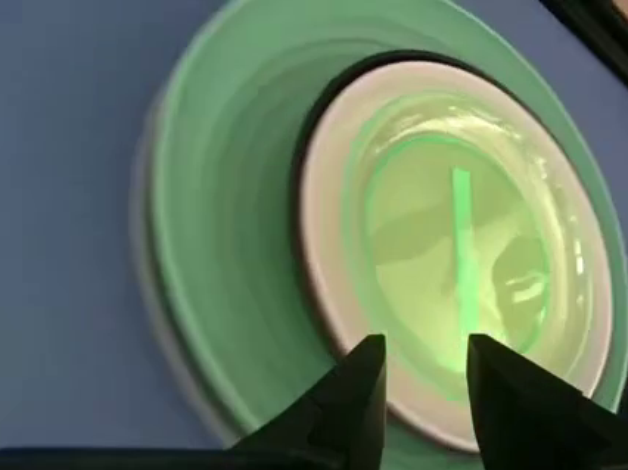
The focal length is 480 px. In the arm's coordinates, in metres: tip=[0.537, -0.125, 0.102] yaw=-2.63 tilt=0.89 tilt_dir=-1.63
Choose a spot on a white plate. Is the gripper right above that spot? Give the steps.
White plate: pixel (345, 295)
Where the gripper would land: (293, 388)
Gap right in the picture ≈ 0.013 m
Gap up in the picture ≈ 0.033 m
Picture right, in the arm's axes = (cos(yaw), sin(yaw)) = (cos(-2.63), sin(-2.63)) = (-0.872, -0.490)
Picture up, in the arm's axes = (-sin(yaw), cos(yaw)) = (0.490, -0.872)
Move = gap right * picture right + gap up * picture up = 0.013 * (-0.872, -0.490) + 0.033 * (0.490, -0.872) = (0.005, -0.035) m
Goal = tip + move = (0.537, -0.125) + (0.005, -0.035) = (0.542, -0.160) m
Distance to move = sqrt(0.005^2 + (-0.035)^2) = 0.035 m
Lined up (within 0.02 m)? 0.035 >= 0.02, so no
